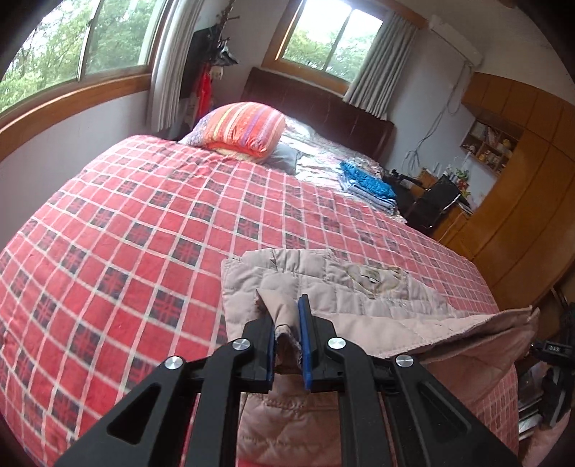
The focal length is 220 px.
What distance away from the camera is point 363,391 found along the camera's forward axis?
52mm

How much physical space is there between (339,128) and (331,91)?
0.488 metres

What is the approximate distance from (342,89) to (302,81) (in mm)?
495

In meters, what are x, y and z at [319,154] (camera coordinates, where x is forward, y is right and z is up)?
(1.946, 0.303, 0.812)

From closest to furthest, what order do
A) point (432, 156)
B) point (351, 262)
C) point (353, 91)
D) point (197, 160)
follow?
point (351, 262), point (197, 160), point (353, 91), point (432, 156)

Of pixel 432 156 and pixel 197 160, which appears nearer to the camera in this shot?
pixel 197 160

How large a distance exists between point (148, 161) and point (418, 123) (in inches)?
118.29

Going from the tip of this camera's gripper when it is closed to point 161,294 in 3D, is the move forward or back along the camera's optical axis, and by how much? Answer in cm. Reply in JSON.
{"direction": "forward", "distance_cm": 13.9}

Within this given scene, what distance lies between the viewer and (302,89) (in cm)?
212.2

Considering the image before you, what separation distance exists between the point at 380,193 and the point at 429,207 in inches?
37.62

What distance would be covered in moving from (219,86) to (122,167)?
95.71 inches

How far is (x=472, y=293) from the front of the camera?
0.564 metres

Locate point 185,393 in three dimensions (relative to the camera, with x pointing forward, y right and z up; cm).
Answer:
(5.7, -3.5, -5.3)

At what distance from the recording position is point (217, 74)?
5.499 ft

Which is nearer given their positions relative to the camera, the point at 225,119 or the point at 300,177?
the point at 225,119

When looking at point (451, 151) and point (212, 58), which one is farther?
point (451, 151)

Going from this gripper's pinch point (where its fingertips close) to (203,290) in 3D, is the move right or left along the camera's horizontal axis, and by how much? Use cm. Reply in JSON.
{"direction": "left", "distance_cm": 12.2}

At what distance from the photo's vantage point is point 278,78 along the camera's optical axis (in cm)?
206.0

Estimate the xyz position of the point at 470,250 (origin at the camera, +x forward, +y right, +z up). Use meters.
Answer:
(1.546, 1.733, -0.098)

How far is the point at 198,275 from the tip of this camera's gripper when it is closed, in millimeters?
229

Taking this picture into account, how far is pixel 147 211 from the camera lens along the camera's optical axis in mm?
363

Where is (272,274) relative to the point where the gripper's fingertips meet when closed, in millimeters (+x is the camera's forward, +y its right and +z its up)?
(192, -21, -16)

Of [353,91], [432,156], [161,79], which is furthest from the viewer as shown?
[432,156]

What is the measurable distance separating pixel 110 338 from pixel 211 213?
29.7 centimetres

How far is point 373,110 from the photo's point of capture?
7.021ft

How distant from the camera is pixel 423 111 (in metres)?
2.080

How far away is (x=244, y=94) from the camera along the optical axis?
2.192m
